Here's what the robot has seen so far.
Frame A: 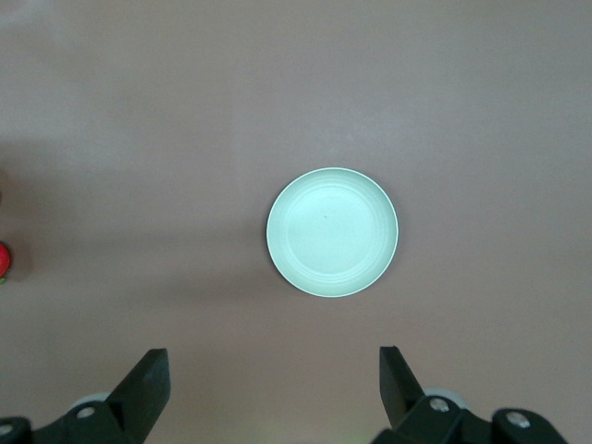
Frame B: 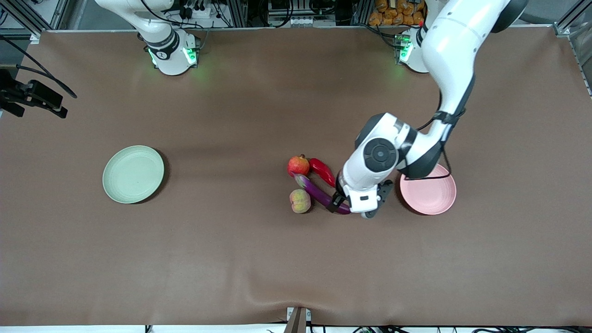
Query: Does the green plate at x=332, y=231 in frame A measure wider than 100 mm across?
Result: yes
